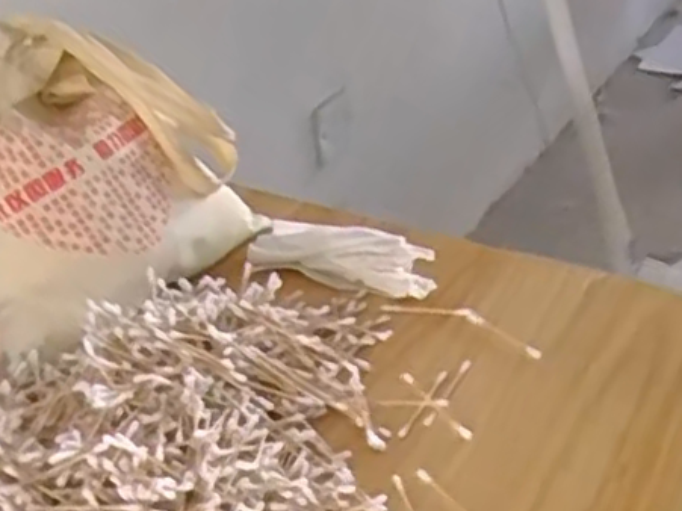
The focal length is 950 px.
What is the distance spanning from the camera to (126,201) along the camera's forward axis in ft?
2.520

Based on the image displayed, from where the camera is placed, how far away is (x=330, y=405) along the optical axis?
69.7 cm

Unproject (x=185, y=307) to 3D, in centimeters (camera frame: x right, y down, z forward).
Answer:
(-11.7, 3.9, 71.2)

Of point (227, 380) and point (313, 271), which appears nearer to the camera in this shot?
point (227, 380)

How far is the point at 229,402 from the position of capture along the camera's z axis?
66.8 centimetres

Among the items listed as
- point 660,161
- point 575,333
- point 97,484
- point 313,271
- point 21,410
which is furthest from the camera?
point 660,161

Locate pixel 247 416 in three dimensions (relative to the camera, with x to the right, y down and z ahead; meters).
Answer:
(-0.065, 0.112, 0.661)

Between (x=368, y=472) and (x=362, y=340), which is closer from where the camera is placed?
(x=368, y=472)

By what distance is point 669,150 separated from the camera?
5.954ft

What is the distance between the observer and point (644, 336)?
2.374 feet

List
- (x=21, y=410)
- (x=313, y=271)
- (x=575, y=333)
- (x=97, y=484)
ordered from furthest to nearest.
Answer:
(x=313, y=271) > (x=575, y=333) > (x=21, y=410) > (x=97, y=484)

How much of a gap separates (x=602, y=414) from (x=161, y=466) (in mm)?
305

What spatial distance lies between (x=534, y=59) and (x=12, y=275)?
0.885 m

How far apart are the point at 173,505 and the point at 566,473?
10.12 inches

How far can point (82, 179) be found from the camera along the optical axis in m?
0.747

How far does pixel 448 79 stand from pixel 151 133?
0.688m

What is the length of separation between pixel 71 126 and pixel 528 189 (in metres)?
1.175

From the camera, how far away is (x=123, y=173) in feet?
2.529

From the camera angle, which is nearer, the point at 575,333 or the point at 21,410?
the point at 21,410

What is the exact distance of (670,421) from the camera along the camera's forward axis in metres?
0.650

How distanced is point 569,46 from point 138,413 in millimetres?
985

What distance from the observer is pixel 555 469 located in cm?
63.7

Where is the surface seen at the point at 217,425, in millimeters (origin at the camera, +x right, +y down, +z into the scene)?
(-84, 116, 648)
